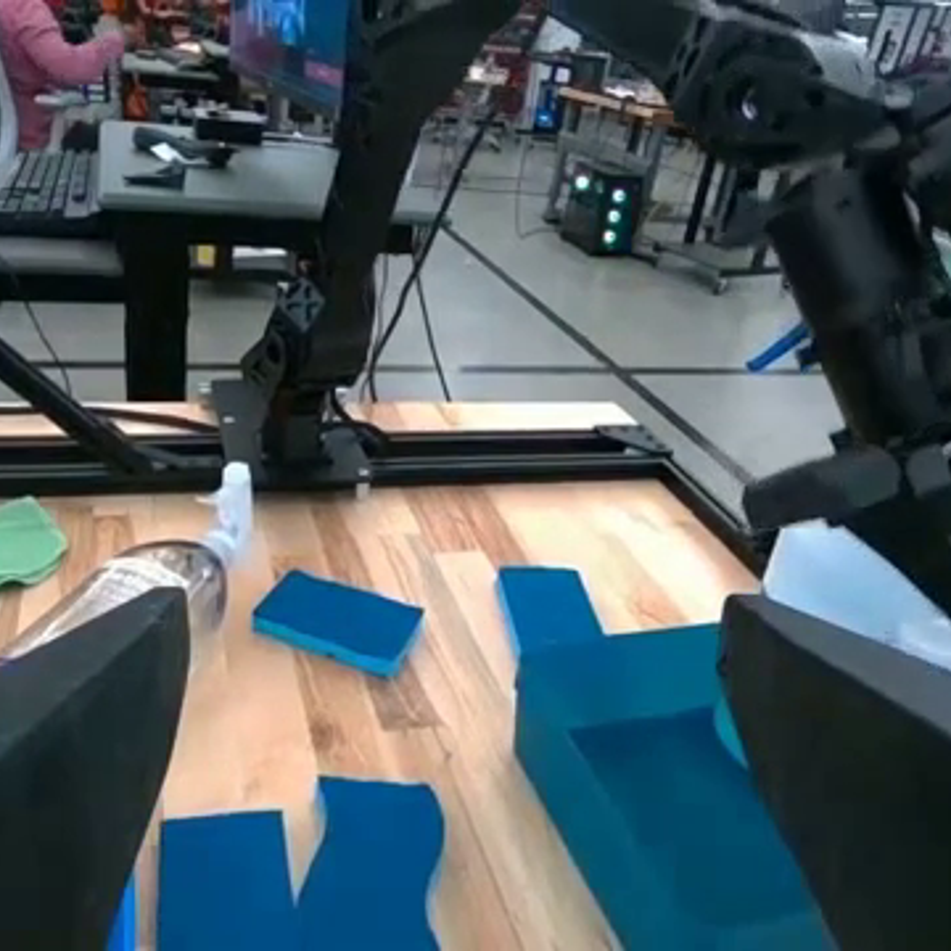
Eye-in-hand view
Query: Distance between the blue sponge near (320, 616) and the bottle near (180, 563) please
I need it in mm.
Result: 112 millimetres or so.
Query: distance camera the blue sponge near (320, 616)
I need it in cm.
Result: 60.1 centimetres or so.
